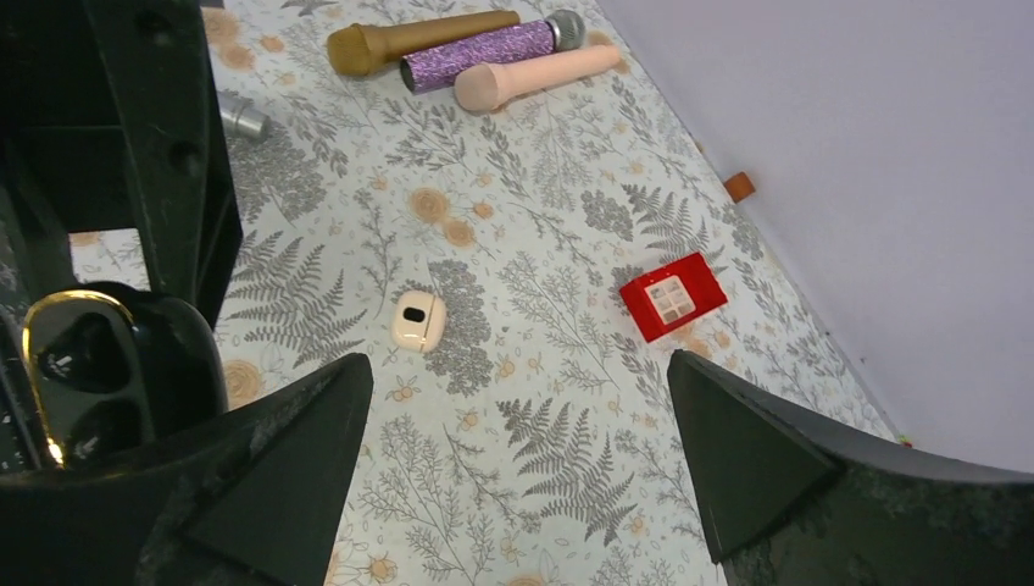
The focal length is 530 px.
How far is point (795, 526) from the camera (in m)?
0.08
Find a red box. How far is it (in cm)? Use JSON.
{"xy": [670, 296], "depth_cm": 57.6}
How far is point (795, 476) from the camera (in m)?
0.08
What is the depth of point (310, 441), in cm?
10.8
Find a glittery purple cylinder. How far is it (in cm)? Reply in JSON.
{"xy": [515, 43], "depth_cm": 59.6}
